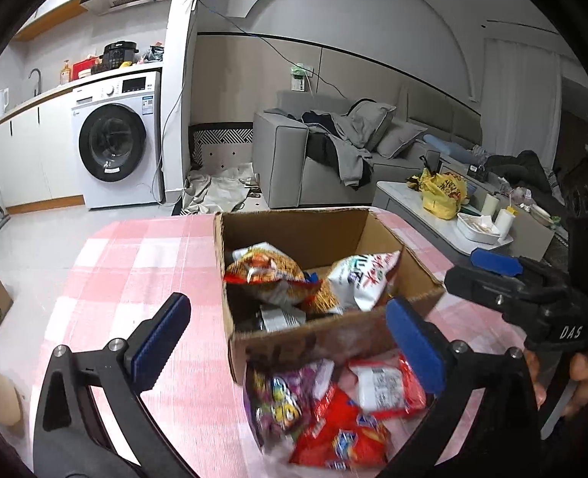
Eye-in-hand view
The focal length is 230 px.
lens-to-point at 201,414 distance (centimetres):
19.7
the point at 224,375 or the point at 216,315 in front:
point at 224,375
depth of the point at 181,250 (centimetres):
44.2
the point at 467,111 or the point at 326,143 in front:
point at 326,143
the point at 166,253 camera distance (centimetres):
42.4
